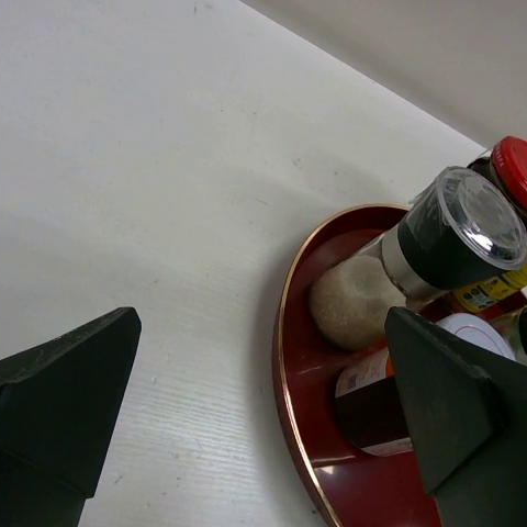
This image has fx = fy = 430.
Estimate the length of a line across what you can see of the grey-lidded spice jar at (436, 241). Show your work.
True size ≈ 13.8 cm
Opposite edges: (309, 308), (509, 204)
Size in the image = √((509 − 309)² + (308 − 204)²) = 225 px
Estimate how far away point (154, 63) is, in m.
0.35
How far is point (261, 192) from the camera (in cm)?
34.3
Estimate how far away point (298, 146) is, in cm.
39.3
